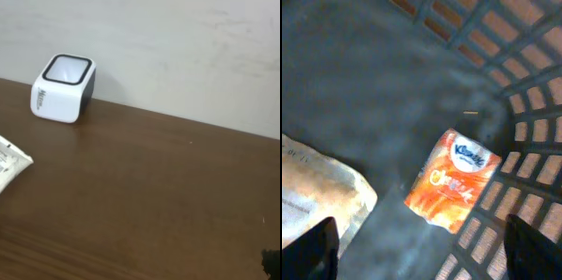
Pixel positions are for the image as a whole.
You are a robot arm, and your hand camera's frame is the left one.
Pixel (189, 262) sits 31 cm from the camera.
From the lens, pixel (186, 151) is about 51 cm away.
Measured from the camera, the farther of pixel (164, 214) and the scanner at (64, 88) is the scanner at (64, 88).
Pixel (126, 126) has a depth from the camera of 56 cm.
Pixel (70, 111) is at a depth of 52 cm.
